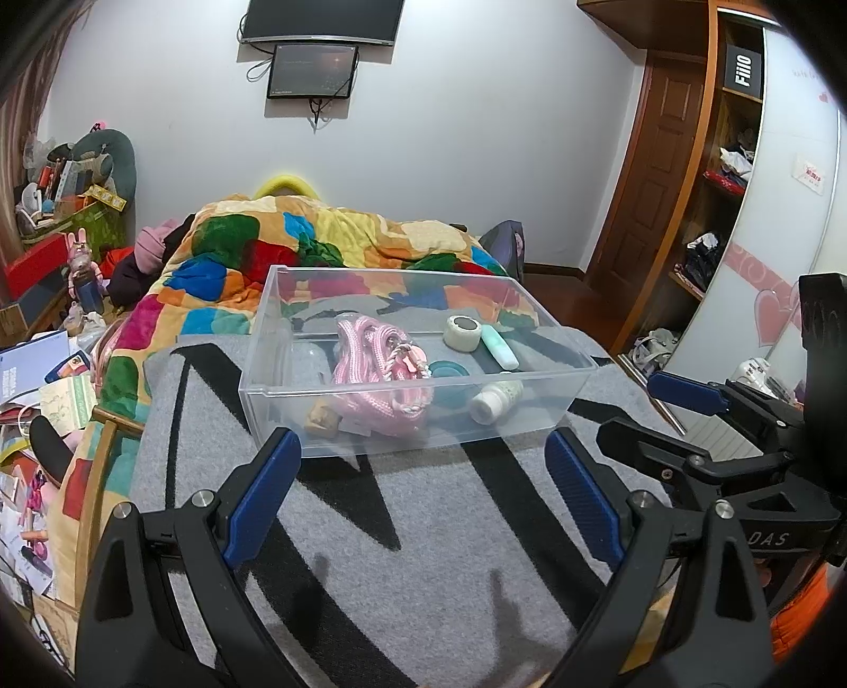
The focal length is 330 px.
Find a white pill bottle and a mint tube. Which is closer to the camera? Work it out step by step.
White pill bottle: pixel (495, 399), depth: about 21.8 cm
Mint tube: pixel (501, 347), depth: about 34.2 cm
Compare the depths: 21.8 < 34.2
Closer: white pill bottle
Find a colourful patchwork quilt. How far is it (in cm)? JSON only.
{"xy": [254, 248], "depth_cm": 62.3}
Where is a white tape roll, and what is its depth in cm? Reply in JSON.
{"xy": [462, 330], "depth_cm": 33.3}
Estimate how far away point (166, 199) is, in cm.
117.5
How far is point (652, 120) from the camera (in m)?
1.443
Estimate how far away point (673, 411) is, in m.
1.162
